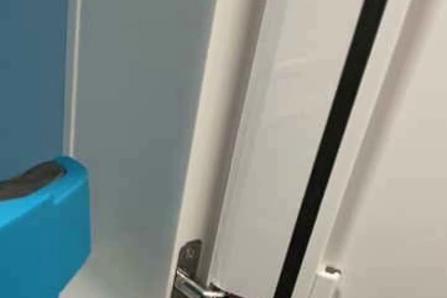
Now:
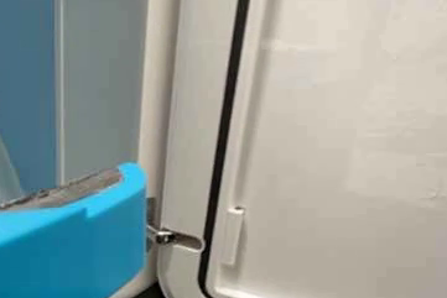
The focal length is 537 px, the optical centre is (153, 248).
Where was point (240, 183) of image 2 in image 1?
[339, 234]
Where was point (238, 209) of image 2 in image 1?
[331, 272]
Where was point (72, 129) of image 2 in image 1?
[86, 130]
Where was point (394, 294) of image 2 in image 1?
out of view
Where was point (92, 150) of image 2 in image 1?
[113, 163]
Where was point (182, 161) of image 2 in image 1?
[251, 194]
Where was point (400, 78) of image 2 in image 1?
out of view
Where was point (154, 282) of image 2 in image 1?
out of view
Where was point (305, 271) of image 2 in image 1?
out of view
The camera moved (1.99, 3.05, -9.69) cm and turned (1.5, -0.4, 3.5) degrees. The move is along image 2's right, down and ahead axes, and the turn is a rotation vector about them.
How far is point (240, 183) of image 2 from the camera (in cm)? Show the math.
In image 1: (339, 234)
Lens distortion: small
With the camera's turn undone = (339, 234) rotated by (-1.5, 0.4, -3.5) degrees = (342, 237)
Parallax in x = 342 - 240 = 102 px
Pixels from centre = 342 - 153 = 189 px
Depth = (focal length * move right - pixels from centre * move ahead) / parallax = (537 * 1.99 - 189 * (-9.69)) / 102 = (1068.63 - (-1831.41)) / 102 = 2900.04 / 102 = 28.4 cm
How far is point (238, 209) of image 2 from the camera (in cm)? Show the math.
In image 1: (331, 272)
Lens distortion: small
With the camera's turn undone = (331, 272) rotated by (-1.5, 0.4, -3.5) degrees = (337, 275)
Parallax in x = 337 - 238 = 99 px
Pixels from centre = 337 - 153 = 184 px
Depth = (focal length * move right - pixels from centre * move ahead) / parallax = (537 * 1.99 - 184 * (-9.69)) / 99 = (1068.63 - (-1782.96)) / 99 = 2851.59 / 99 = 28.8 cm
